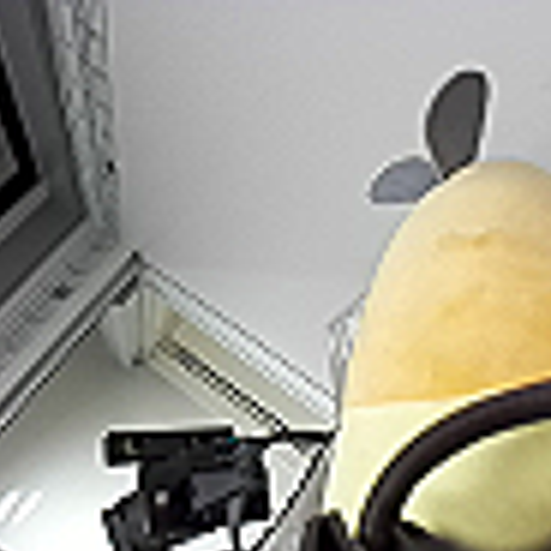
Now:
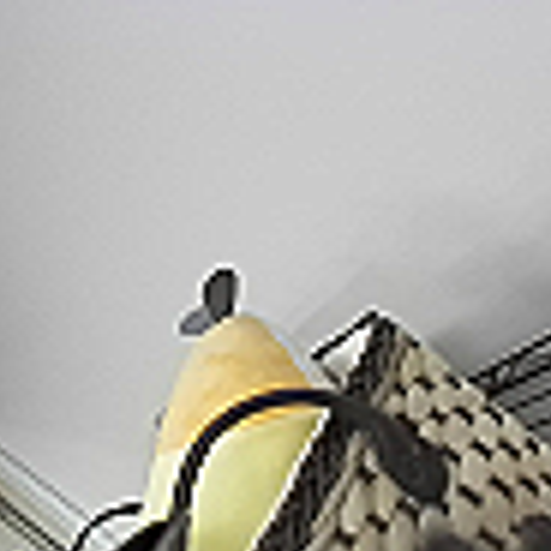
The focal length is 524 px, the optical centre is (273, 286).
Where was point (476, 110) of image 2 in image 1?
out of view
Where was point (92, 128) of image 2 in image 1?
out of view
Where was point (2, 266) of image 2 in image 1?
[190, 82]
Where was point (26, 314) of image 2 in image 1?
[215, 136]
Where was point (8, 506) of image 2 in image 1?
[193, 359]
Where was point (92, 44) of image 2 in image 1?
out of view
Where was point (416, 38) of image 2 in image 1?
out of view
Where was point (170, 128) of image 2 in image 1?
out of view
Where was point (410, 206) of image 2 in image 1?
out of view
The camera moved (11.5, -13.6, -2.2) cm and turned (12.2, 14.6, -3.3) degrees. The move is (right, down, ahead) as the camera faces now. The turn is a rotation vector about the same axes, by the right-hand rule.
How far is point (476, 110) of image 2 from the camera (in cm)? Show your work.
Match in image 1: out of view, so can't triangulate
Depth ≈ 39.8 cm
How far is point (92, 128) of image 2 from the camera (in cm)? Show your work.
Match in image 1: out of view, so can't triangulate
Depth ≈ 60.1 cm
